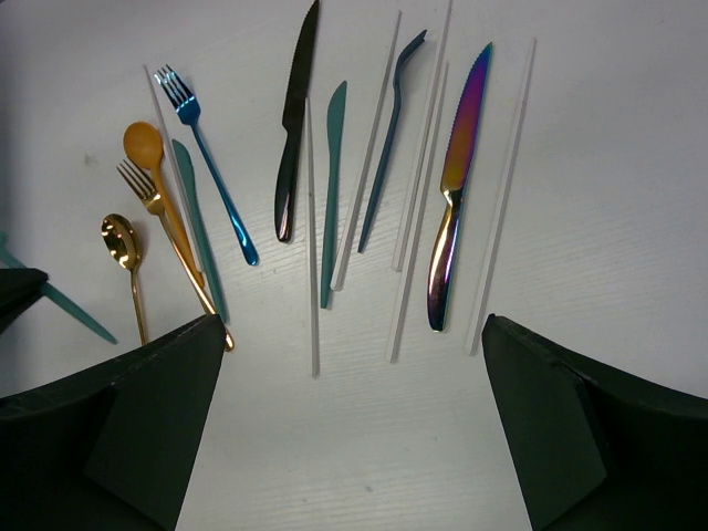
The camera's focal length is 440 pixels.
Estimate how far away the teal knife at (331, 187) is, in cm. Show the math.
Actual span ≈ 18.3 cm
Endpoints: (323, 308), (338, 87)
Span in pixels = √((338 − 323)² + (308 − 87)²) = 222 px
Depth = focal length × actual span ÷ span in pixels = 440 × 18.3 ÷ 222 = 36.3 cm
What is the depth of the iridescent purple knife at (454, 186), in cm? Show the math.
Actual span ≈ 20.1 cm
Endpoints: (430, 325), (477, 57)
Span in pixels = √((477 − 430)² + (325 − 57)²) = 272 px
Depth = focal length × actual span ÷ span in pixels = 440 × 20.1 ÷ 272 = 32.5 cm
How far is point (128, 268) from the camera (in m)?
0.409
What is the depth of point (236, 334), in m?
0.368
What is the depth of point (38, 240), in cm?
46.7
